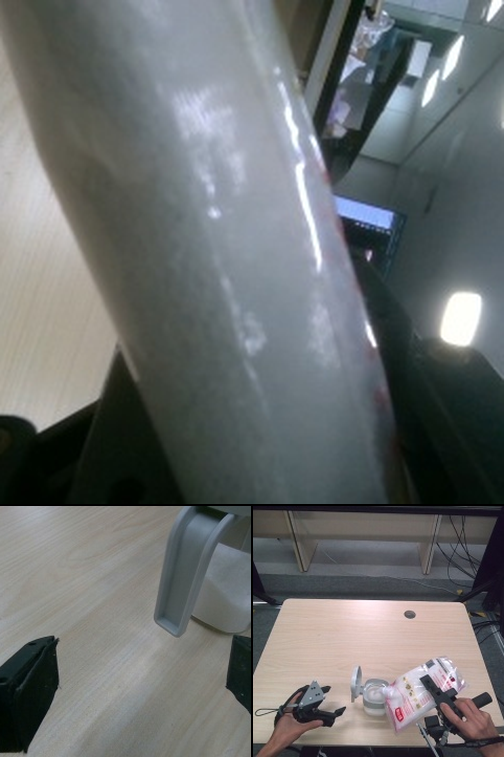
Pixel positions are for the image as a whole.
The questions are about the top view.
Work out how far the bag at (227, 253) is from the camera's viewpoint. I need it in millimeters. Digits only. 56
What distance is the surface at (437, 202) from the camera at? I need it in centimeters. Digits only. 383.1
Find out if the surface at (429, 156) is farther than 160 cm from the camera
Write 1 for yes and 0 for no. 1
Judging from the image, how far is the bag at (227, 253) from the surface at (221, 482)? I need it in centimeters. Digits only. 3.0
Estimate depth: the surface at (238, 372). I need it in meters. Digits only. 0.058
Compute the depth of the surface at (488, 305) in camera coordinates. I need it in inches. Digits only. 139.9
